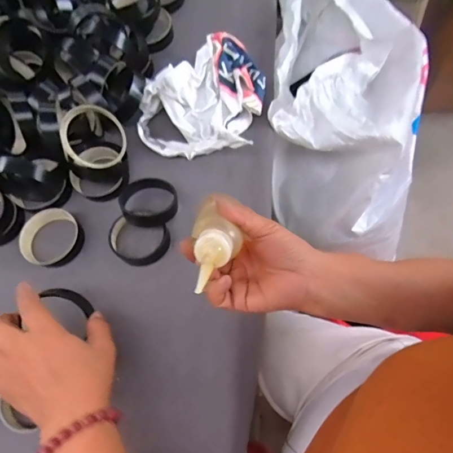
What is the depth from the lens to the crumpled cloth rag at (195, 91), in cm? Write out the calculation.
Edge pixels: (142, 97), (264, 97)
Physical span across the view ≈ 15.9 cm
Span in pixels = 264 - 142 = 122 px
Focal length ≈ 360 px
Distance = focal length × physical span / span in pixels = 360 × 15.9 / 122 = 46.9 cm
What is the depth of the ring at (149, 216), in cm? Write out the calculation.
Edge pixels: (118, 203), (178, 203)
Physical span across the view ≈ 7.2 cm
Span in pixels = 178 - 118 = 60 px
Distance = focal length × physical span / span in pixels = 360 × 7.2 / 60 = 43.2 cm
